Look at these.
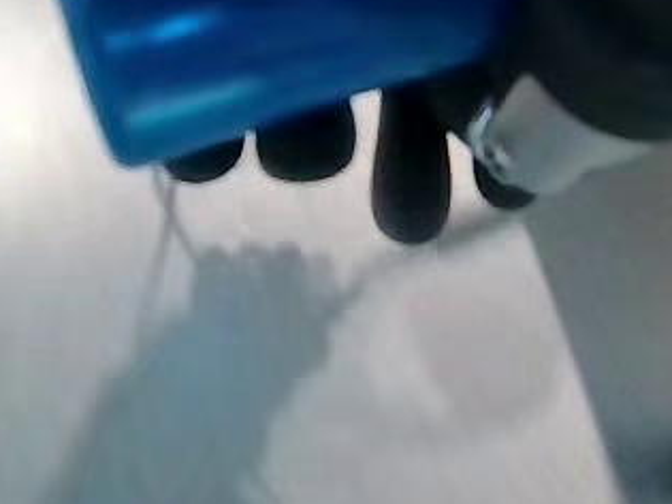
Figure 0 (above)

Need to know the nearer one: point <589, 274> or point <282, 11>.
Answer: point <282, 11>
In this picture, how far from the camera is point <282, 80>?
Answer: 9.4 cm
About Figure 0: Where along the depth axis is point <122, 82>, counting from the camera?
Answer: 9.1 cm
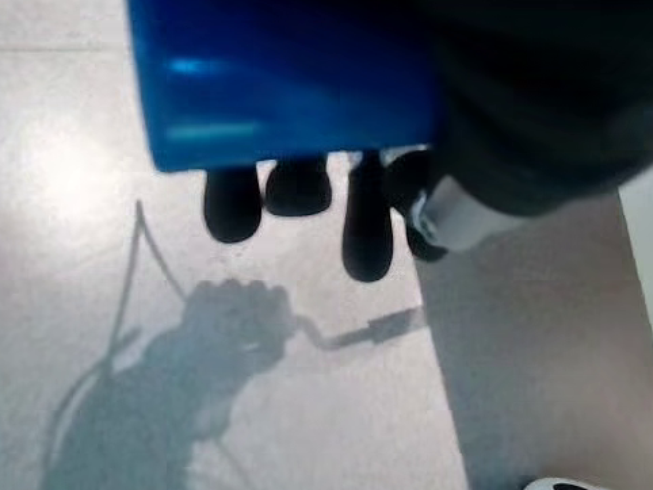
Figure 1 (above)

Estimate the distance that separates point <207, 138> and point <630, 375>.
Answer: 67.6 cm
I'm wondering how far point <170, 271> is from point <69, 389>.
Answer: 11.2 cm
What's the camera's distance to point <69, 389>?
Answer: 31.9 cm
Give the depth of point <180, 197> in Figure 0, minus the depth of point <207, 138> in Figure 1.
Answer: 31.8 cm
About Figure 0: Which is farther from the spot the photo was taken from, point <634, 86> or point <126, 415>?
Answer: point <126, 415>
